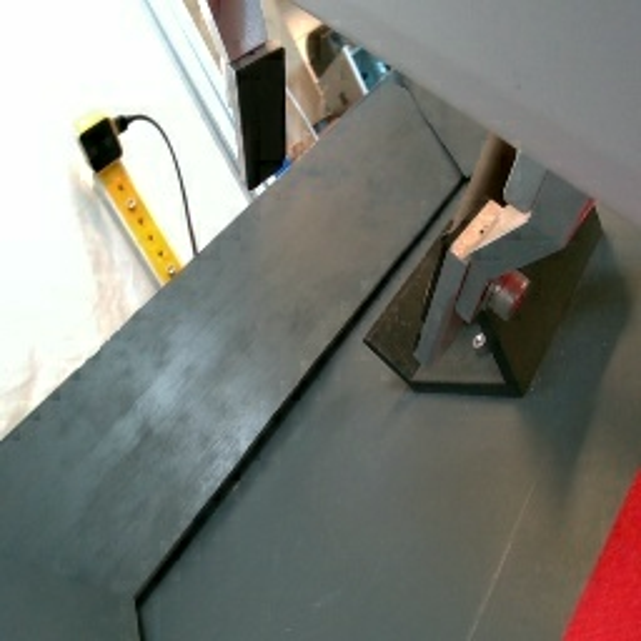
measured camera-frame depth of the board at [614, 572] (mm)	75
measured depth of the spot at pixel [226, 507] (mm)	335
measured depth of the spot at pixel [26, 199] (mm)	476
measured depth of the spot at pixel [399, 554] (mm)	182
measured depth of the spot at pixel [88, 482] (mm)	357
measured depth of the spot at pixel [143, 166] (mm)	550
